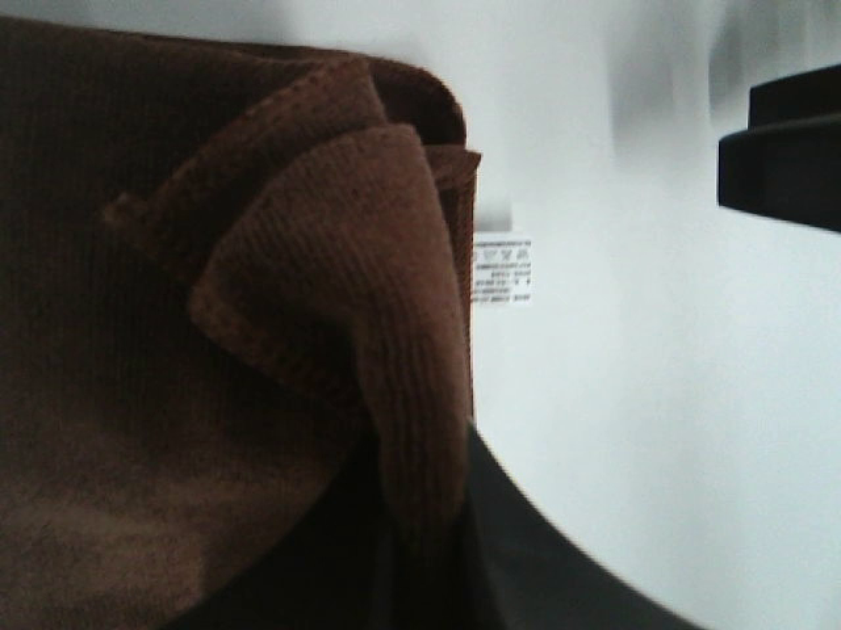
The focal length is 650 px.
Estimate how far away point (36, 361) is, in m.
0.153
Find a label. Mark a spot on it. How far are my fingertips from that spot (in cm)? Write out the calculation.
Where the fingertips would meet: pixel (417, 456), depth ~ 12.1 cm
Label: pixel (501, 252), depth ~ 22.6 cm
Forward = object depth - fingertip depth = 22.6 - 12.1 = 10.5 cm
Right of the fingertips ~ 2.9 cm
Down from the fingertips ~ -4.3 cm
Distance = sqrt(forward**2 + right**2 + down**2) = sqrt(10.5**2 + 2.9**2 + (-4.3)**2) = 11.7 cm
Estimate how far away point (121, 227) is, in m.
0.150
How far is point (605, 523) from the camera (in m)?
0.280
